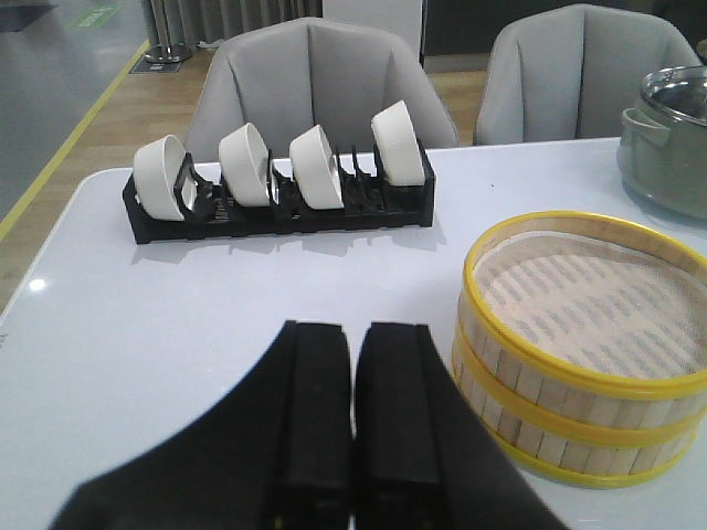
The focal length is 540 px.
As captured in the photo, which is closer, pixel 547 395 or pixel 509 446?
pixel 547 395

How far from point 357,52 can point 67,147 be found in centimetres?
224.7

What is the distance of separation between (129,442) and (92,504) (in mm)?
479

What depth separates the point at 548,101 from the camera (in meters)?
1.059

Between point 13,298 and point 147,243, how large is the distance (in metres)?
0.162

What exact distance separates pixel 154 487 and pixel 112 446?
48.1 cm

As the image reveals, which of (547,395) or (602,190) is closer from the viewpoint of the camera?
(547,395)

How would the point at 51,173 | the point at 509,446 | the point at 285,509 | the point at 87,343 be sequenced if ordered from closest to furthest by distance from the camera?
the point at 285,509 → the point at 509,446 → the point at 87,343 → the point at 51,173

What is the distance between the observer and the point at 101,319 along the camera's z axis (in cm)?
60.8

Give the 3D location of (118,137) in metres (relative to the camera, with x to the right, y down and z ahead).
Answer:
(-1.207, -0.528, 2.795)

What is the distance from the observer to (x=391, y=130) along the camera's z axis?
2.244 feet

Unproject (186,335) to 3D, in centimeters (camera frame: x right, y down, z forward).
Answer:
(-18.1, 10.2, 58.6)

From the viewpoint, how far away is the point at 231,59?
0.955 m

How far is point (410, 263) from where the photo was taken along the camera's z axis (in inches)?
26.79

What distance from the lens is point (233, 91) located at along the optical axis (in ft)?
3.124

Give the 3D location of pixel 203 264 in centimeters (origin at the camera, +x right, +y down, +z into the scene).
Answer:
(-19.0, 3.0, 68.4)

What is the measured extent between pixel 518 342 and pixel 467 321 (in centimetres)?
6.3

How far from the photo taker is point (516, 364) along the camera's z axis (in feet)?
1.351

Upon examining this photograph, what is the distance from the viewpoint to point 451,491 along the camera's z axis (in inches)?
2.73

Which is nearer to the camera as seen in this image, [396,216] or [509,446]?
[509,446]

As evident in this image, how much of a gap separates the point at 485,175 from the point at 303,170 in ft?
1.054

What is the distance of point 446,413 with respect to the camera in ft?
0.279

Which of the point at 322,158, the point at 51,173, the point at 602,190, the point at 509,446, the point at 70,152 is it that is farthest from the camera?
the point at 70,152
